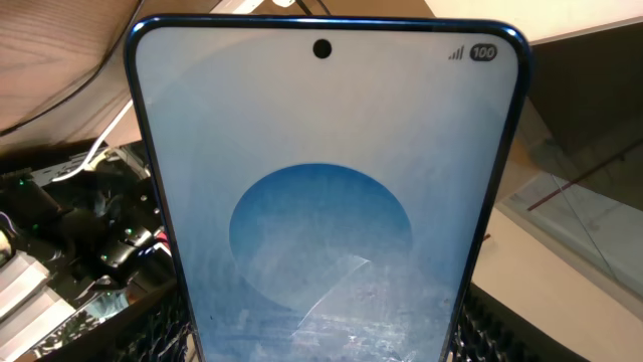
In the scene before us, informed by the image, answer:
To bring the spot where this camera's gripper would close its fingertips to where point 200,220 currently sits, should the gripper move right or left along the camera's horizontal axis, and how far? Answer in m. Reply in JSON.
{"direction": "left", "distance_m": 0.028}

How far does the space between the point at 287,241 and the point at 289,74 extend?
1.52 inches

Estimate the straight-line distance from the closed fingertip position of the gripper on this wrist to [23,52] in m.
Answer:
0.38

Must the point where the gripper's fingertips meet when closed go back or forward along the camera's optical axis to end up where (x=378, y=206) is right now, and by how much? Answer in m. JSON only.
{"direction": "back", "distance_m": 0.021}

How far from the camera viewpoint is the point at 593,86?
640 millimetres

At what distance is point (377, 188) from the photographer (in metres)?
0.07

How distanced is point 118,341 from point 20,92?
1.380ft

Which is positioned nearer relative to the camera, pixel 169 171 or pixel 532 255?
pixel 169 171

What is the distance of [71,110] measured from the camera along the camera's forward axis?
45.5 cm

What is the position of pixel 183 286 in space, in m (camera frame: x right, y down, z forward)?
(-0.037, 0.028, 0.086)

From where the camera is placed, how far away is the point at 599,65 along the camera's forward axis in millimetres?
587

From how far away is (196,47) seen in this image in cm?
6.1

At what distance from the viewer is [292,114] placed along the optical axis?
6.6 cm

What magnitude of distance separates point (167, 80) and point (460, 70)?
5.7 cm

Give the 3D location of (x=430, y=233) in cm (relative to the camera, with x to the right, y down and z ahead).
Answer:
(2.5, 1.2, 7.6)

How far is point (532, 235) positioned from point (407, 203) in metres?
2.82

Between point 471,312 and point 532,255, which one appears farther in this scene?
point 532,255

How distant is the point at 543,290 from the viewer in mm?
2162

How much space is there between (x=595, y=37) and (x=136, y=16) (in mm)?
701

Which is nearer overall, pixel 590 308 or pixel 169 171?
pixel 169 171

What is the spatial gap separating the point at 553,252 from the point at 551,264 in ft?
0.31

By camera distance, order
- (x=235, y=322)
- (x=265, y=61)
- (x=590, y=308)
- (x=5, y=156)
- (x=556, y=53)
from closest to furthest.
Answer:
(x=265, y=61) → (x=235, y=322) → (x=5, y=156) → (x=556, y=53) → (x=590, y=308)

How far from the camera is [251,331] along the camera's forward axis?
0.299 ft

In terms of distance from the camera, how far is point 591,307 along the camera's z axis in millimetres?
1985

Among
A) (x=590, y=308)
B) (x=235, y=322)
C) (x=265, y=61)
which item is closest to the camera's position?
(x=265, y=61)

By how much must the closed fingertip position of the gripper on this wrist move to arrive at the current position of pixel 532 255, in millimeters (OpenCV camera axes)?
(1502, 501, 2229)

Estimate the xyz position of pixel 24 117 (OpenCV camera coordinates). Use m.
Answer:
(-0.363, -0.078, 0.392)
